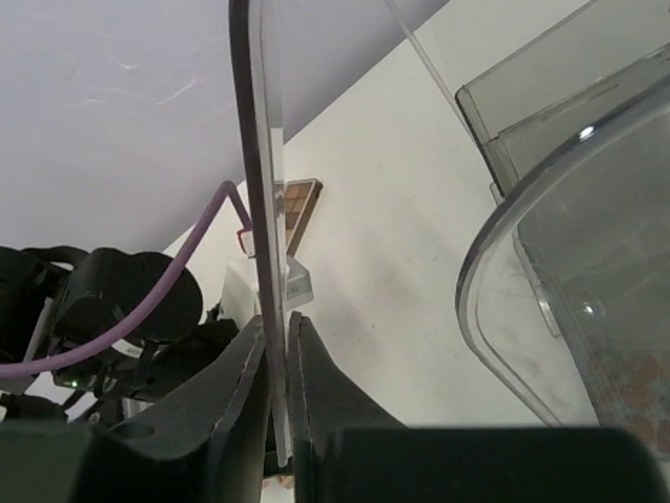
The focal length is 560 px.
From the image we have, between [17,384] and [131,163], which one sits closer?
[17,384]

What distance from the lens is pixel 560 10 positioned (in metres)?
0.582

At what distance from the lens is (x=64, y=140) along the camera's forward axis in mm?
676

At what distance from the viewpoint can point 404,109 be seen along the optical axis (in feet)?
2.121

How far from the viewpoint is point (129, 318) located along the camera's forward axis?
290 mm

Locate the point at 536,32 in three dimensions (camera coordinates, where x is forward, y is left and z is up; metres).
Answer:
(0.585, -0.206, 0.225)

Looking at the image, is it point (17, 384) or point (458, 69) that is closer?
point (17, 384)

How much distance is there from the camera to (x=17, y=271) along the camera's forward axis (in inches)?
12.83

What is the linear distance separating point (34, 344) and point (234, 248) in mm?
379

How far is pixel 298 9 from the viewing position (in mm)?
680

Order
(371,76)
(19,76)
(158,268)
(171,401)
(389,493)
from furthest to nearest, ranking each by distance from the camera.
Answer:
(371,76) > (19,76) > (158,268) > (171,401) > (389,493)

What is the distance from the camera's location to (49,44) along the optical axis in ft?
1.986

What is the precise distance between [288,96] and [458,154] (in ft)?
0.929

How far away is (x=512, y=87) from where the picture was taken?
0.328 metres

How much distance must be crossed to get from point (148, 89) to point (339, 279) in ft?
1.130

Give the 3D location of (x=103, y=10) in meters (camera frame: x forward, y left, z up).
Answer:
(0.605, 0.255, 0.265)

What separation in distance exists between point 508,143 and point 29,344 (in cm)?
29.9
